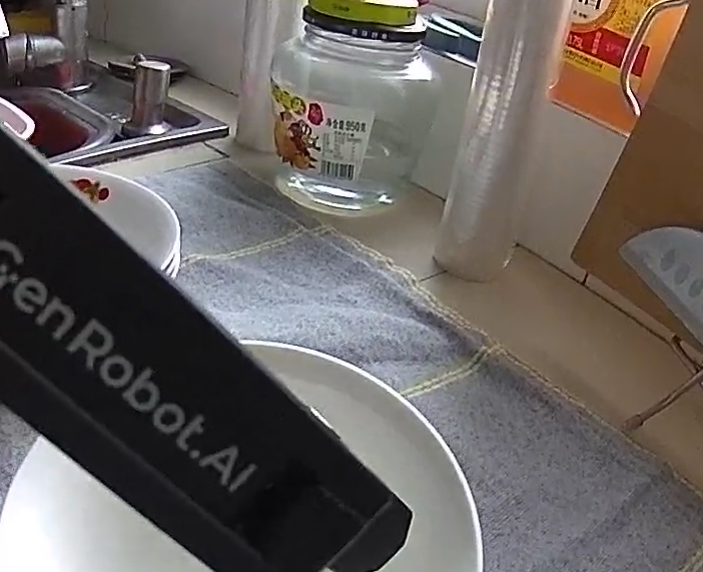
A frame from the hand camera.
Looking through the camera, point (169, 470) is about 0.069m away.
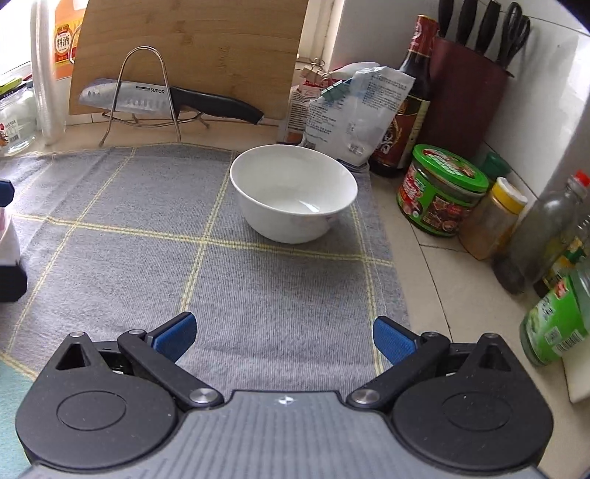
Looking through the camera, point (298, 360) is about 0.178m away.
